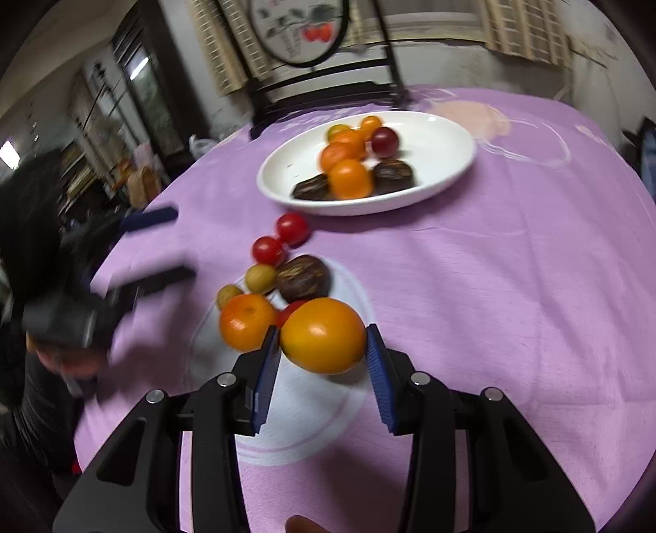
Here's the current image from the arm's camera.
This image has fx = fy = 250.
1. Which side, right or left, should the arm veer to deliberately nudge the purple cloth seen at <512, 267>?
right
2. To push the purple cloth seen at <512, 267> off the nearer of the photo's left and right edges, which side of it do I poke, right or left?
left
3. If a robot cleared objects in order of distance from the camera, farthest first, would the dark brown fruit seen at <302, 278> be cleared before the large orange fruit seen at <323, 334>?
yes
